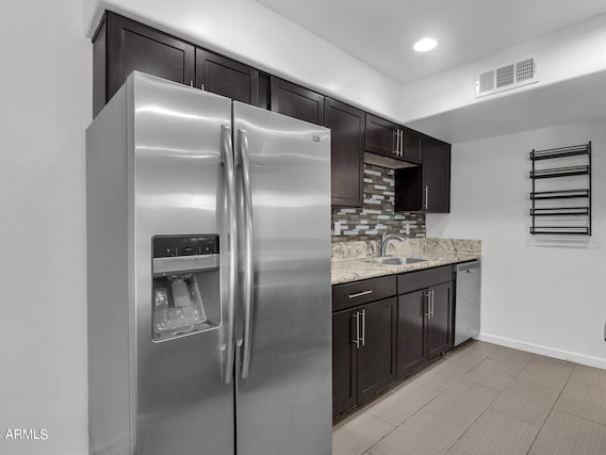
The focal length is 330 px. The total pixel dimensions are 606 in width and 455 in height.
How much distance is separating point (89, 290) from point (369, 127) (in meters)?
2.31

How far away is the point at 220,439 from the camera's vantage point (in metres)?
1.24

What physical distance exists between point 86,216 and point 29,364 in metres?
0.76

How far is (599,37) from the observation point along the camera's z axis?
2075 millimetres

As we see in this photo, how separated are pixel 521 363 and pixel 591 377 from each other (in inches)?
19.6

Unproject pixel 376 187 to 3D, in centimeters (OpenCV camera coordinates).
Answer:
(77, -42, 342)

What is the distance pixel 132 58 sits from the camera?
1577 mm

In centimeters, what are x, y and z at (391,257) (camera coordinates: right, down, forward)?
(94, 32, 347)

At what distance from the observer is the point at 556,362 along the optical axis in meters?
3.01

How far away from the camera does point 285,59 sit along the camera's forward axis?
214 centimetres

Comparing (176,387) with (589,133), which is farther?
(589,133)

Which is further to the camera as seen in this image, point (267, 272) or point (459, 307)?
point (459, 307)

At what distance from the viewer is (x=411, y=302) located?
8.78 feet

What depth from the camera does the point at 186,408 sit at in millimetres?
1163

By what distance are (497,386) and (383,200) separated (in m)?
1.94

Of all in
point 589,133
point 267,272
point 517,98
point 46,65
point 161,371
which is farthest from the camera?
point 589,133

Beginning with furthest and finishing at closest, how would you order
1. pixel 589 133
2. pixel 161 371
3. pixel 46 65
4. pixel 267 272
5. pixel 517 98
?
pixel 589 133
pixel 517 98
pixel 46 65
pixel 267 272
pixel 161 371

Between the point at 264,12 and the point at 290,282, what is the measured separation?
167 cm

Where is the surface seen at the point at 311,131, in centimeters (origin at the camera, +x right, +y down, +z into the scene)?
(4, -46, 157)

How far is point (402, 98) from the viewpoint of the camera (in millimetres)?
3130

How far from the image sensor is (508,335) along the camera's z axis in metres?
3.44

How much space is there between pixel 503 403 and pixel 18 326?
2984 mm
